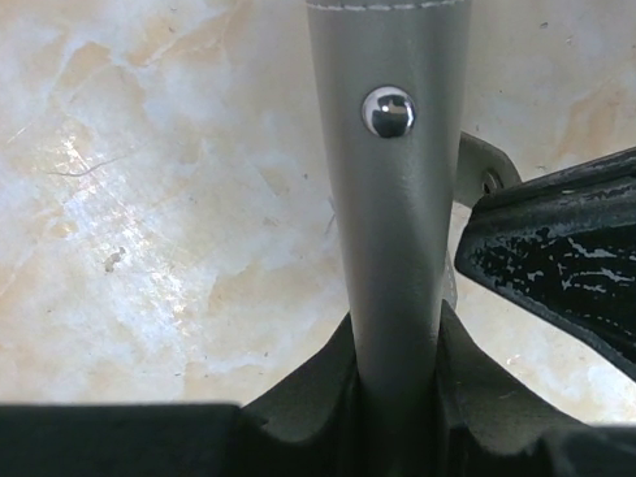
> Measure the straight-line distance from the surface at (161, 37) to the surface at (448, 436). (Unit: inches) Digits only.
4.7
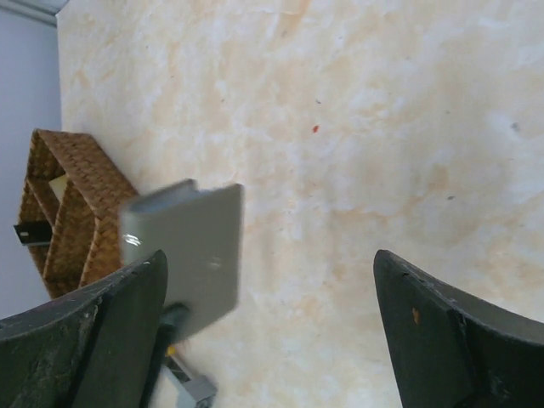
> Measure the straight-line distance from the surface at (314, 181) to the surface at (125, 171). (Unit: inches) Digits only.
13.4
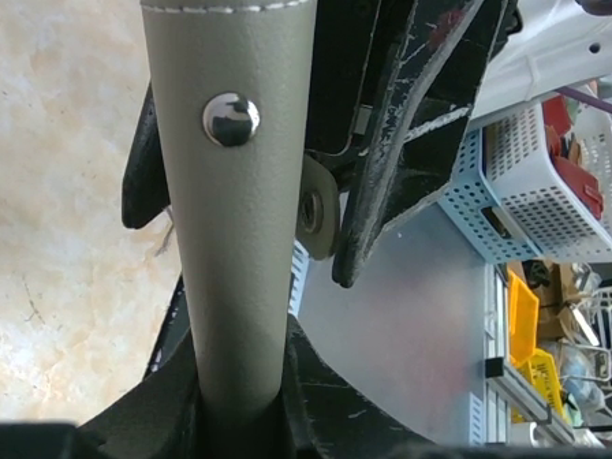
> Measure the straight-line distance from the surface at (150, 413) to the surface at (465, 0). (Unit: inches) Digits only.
4.5
